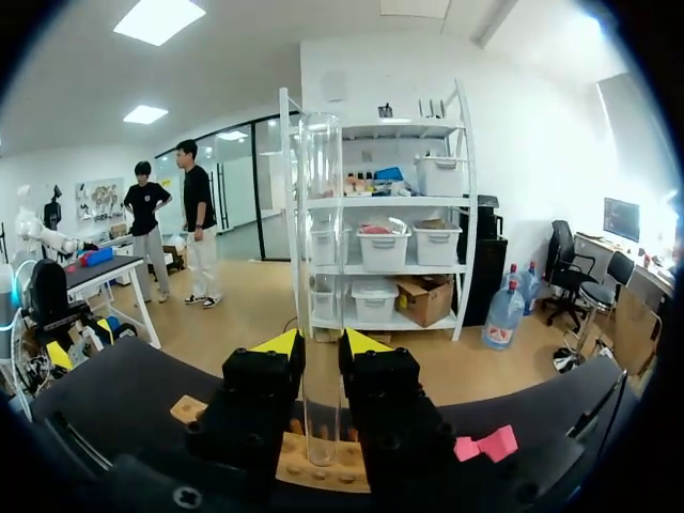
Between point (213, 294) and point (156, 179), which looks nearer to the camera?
point (213, 294)

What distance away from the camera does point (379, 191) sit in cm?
138.5

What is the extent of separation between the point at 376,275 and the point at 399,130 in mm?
1042

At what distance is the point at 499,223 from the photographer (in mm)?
1372

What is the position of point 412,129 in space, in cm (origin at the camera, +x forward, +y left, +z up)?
(126.2, -55.0, 78.1)

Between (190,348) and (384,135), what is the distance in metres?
2.225

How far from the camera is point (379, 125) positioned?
119.8cm

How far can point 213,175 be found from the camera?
143.03 inches

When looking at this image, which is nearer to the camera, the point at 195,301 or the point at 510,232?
the point at 510,232

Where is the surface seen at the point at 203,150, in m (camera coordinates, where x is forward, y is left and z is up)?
(3.547, 2.377, 1.886)

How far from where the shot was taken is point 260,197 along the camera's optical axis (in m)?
3.415

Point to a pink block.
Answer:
(487, 445)

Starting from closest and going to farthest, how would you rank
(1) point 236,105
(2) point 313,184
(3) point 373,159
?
(2) point 313,184 → (3) point 373,159 → (1) point 236,105

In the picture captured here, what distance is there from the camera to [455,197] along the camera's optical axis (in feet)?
3.780

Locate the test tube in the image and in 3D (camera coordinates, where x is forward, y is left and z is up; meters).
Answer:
(321,214), at (0.093, 0.003, 0.014)

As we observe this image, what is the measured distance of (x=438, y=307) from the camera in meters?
1.341

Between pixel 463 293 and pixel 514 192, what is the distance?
1.027 meters

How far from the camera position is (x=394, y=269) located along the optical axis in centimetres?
125.0

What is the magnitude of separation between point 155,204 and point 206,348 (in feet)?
5.809
